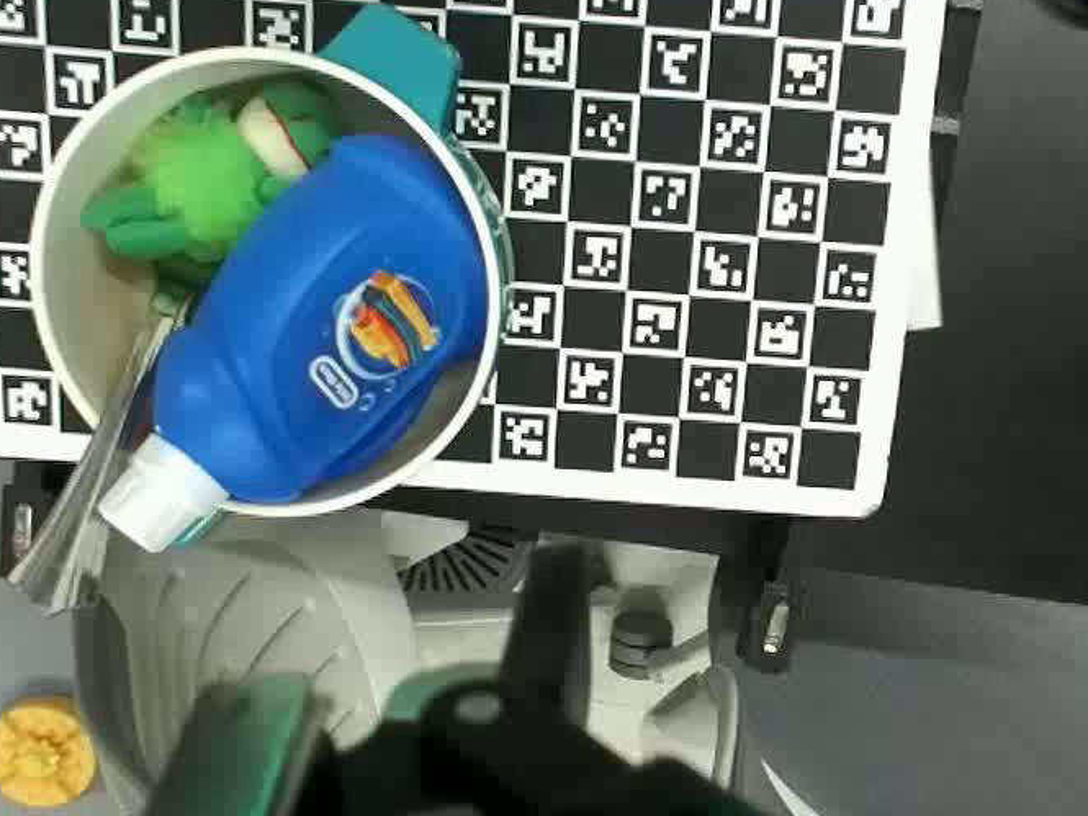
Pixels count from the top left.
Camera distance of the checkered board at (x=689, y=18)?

397 millimeters

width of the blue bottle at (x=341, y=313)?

71 millimeters

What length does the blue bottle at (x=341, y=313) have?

132 millimeters

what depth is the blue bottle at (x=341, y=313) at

337 millimeters

